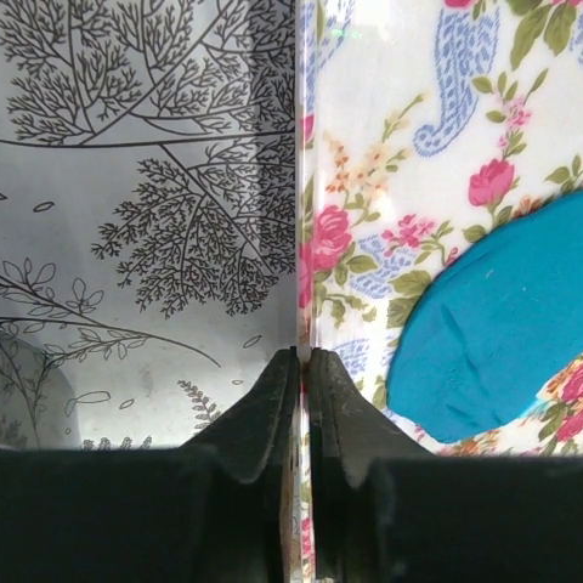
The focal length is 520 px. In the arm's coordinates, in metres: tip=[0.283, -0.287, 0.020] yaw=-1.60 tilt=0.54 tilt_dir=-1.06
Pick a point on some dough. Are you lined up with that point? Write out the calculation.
Dough: pixel (526, 311)
Going straight down, the gripper lands at: (300, 349)
Gap right in the picture ≈ 0.086 m
Gap up in the picture ≈ -0.010 m (measured parallel to the ground, though from here the point appears above the landing spot)
Picture right, in the arm's axes = (cos(yaw), sin(yaw)) = (cos(-1.60), sin(-1.60)) = (-0.029, -1.000)
Picture up, in the arm's axes = (-sin(yaw), cos(yaw)) = (1.000, -0.029)
Move = gap right · picture right + gap up · picture up = 0.086 · (-0.029, -1.000) + (-0.010) · (1.000, -0.029) = (-0.012, -0.086) m
Goal = tip + move = (0.283, -0.287) + (-0.012, -0.086) = (0.271, -0.373) m
Length of the move = √((-0.012)² + (-0.086)²) = 0.087 m
Lined up (within 0.02 m)? 0.087 ≥ 0.02, so no
